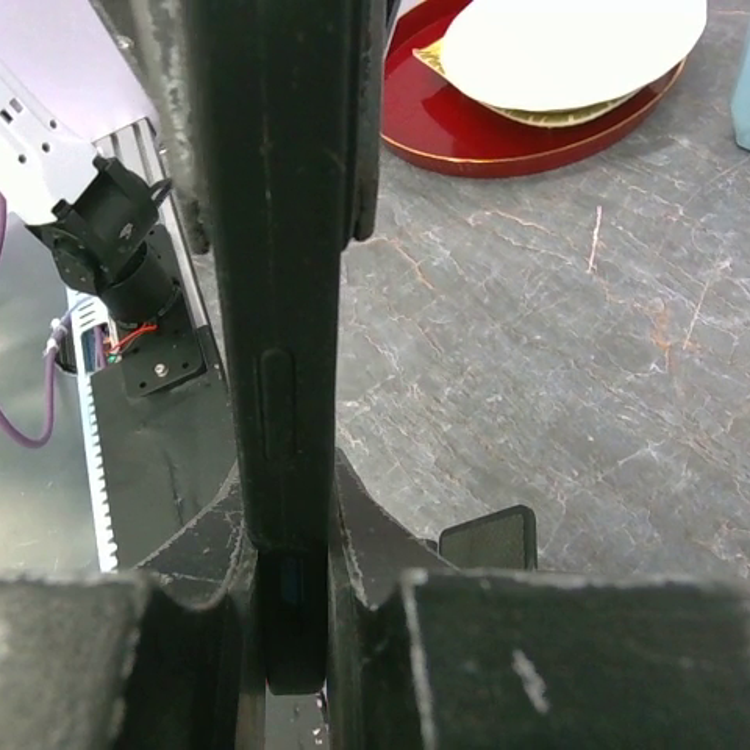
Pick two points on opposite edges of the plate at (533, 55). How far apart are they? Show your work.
Physical span ≈ 19.1 cm
Edge pixels: (442, 56), (685, 56)
Span in the image = 685 − 442 = 243 px
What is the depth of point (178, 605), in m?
0.040
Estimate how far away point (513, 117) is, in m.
0.513
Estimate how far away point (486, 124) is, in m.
0.565
